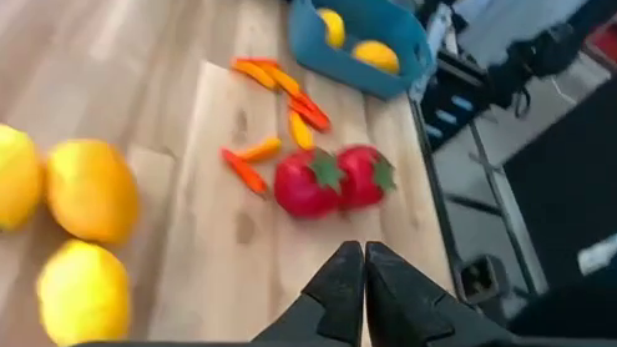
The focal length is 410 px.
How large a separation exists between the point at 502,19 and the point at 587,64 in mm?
1671

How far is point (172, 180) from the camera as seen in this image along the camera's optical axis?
35.6 centimetres

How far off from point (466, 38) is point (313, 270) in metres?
2.939

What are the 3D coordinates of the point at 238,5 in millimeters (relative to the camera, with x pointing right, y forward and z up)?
(-92, 552, 223)

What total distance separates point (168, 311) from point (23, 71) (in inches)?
9.22

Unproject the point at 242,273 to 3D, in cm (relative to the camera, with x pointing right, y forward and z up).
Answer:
(-5.5, 33.7, -8.4)

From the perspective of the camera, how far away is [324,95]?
1.748ft

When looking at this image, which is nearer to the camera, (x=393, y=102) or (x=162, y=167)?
(x=162, y=167)

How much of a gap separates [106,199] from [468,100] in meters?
0.684

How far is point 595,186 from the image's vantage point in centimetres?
182.6

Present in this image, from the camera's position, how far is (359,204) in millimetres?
409

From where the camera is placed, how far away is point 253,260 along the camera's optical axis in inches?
13.72

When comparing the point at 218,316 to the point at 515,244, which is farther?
the point at 515,244

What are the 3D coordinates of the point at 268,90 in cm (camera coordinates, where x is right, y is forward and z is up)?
(-4.6, 48.4, 9.7)

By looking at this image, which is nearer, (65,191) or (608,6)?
(65,191)

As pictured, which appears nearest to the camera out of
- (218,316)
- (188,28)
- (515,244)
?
(218,316)

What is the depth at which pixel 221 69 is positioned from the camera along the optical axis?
466 mm

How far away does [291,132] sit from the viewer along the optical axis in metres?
0.462

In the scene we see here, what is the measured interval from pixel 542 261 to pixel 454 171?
25.24 inches

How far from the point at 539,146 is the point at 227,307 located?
91.16 inches

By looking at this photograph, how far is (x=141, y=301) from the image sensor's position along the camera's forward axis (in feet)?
0.948

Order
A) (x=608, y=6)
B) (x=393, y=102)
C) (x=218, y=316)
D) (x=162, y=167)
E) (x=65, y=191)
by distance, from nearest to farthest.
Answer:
1. (x=65, y=191)
2. (x=218, y=316)
3. (x=162, y=167)
4. (x=393, y=102)
5. (x=608, y=6)

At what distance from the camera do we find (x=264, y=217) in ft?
1.246
